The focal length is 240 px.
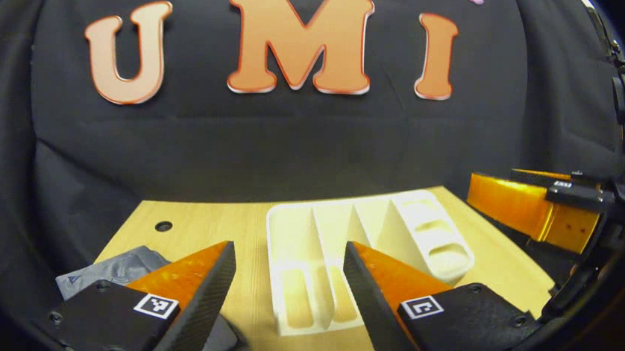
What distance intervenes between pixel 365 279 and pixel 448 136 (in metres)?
0.73

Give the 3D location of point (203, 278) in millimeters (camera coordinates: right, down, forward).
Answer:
(-50, 58, 97)

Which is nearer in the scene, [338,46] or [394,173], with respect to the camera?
[338,46]

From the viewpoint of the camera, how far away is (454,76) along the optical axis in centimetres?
55.1

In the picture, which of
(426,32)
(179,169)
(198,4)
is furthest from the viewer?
(179,169)

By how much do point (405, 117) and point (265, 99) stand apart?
0.39m

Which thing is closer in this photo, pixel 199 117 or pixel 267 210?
pixel 199 117

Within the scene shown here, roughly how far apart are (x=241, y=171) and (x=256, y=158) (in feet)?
0.20

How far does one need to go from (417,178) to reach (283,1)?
72.1 centimetres

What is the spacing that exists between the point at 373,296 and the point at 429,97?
65.3 cm

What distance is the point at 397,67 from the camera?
53.2 cm

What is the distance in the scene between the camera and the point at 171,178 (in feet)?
2.03

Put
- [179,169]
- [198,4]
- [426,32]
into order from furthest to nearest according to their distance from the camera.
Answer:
[179,169] > [426,32] > [198,4]

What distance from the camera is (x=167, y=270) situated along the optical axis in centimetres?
9.7

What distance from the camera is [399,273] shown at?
10.8 centimetres

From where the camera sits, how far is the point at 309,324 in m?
0.33

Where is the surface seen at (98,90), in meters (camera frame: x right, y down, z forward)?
(-0.579, -0.246, 0.412)

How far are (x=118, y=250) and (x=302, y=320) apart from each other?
0.50 m

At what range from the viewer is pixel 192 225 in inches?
23.27

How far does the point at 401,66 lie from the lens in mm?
530

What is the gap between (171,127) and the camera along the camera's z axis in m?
0.53

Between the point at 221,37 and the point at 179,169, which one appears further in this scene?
the point at 179,169

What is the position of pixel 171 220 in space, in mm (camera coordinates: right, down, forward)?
(-405, 161, 599)
